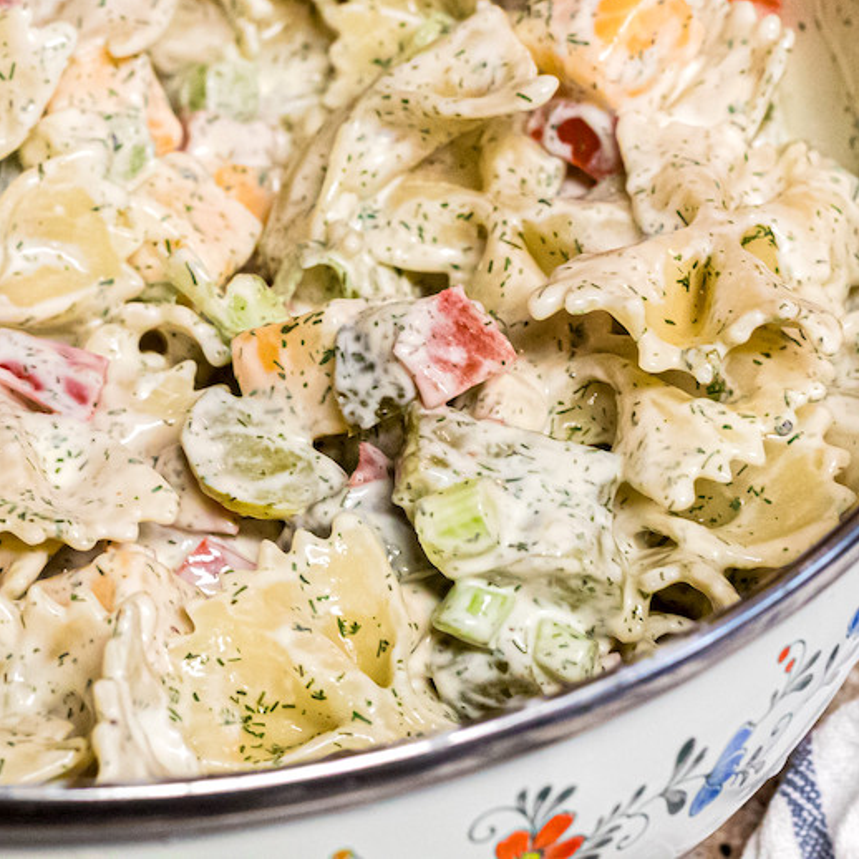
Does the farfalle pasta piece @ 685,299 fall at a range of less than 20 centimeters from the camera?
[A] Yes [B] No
B

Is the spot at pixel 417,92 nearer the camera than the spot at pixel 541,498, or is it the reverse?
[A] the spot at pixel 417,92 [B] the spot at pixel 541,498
B

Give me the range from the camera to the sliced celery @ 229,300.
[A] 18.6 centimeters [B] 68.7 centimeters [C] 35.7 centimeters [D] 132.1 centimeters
C

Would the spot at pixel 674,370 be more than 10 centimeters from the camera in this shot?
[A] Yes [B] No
A

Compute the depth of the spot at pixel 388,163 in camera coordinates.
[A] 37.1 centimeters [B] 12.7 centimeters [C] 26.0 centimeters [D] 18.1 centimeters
A

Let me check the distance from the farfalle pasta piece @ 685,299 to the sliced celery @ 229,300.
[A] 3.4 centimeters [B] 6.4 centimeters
B

